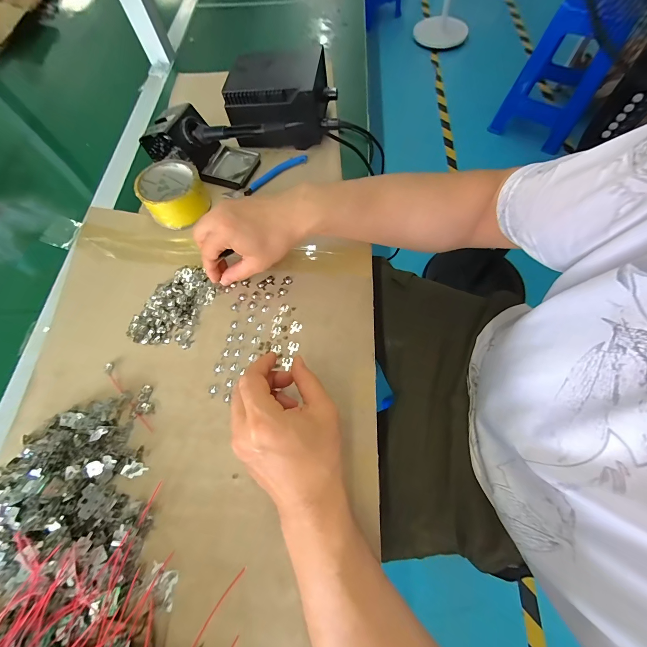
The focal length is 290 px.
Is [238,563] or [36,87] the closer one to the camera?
[238,563]

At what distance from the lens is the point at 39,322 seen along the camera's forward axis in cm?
36.7

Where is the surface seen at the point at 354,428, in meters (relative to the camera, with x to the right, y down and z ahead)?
(0.032, 0.111, 0.303)

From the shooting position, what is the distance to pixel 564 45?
54.17 inches

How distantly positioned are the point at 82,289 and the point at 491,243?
21.25 inches

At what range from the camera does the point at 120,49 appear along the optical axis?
0.869m

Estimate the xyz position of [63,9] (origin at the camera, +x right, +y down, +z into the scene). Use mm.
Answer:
(-693, -837, 763)

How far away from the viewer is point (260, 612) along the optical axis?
253 millimetres

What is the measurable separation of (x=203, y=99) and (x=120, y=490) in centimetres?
73.1

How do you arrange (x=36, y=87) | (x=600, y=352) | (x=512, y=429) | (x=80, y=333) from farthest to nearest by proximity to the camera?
(x=36, y=87) > (x=80, y=333) > (x=512, y=429) > (x=600, y=352)

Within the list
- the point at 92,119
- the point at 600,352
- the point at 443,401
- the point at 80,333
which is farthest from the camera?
the point at 92,119

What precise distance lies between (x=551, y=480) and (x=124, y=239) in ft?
1.877

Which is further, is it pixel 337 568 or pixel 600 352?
pixel 600 352

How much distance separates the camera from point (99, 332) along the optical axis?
1.199 ft

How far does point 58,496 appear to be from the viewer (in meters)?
0.275

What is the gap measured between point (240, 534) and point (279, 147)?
53.5 centimetres

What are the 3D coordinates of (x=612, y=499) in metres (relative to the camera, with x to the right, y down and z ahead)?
(0.217, 0.132, 0.215)

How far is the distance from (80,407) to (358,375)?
1.042 ft

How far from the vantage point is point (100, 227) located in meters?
0.408

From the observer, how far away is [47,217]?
976 millimetres

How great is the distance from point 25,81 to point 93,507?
40.78 inches

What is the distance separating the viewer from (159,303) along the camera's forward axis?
369mm

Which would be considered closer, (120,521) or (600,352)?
(600,352)
